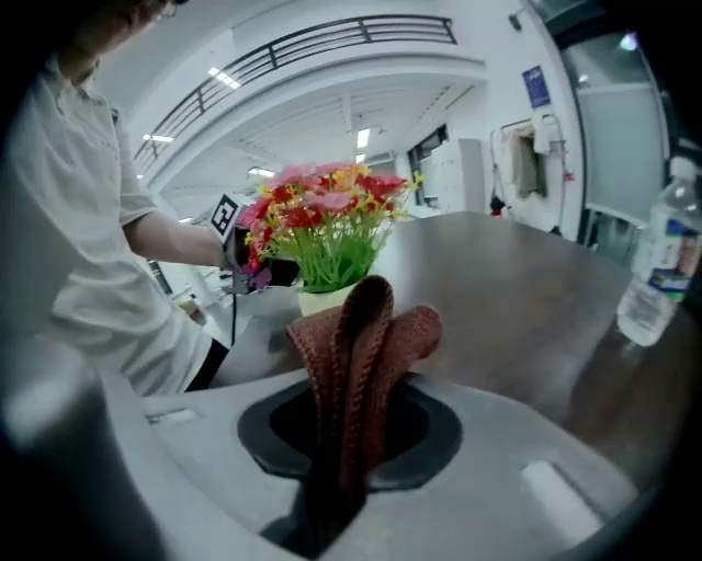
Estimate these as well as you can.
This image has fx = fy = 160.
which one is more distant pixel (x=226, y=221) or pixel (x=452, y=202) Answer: Pixel (x=452, y=202).
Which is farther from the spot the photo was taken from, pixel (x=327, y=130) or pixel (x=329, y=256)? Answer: Pixel (x=327, y=130).
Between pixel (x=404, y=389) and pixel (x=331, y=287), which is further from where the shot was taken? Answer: Pixel (x=331, y=287).
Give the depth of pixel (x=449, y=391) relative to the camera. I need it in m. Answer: 0.070 metres.
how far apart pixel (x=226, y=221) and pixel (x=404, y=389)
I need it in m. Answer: 0.308 metres.
